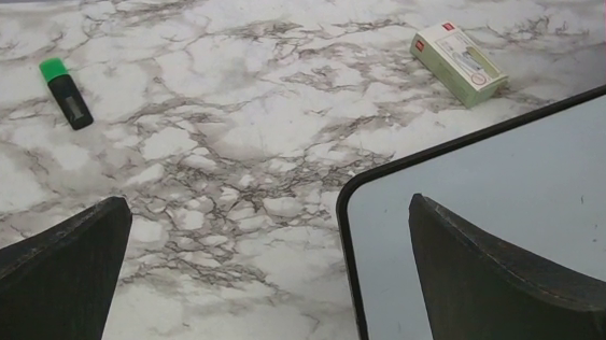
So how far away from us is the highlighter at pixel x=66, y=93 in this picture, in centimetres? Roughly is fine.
52 cm

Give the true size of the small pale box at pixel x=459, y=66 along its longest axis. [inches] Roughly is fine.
4 in

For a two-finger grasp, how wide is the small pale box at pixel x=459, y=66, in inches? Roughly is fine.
2 in

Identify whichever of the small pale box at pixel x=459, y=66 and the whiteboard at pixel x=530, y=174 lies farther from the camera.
the small pale box

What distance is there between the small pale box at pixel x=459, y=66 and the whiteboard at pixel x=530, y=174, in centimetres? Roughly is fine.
26 cm

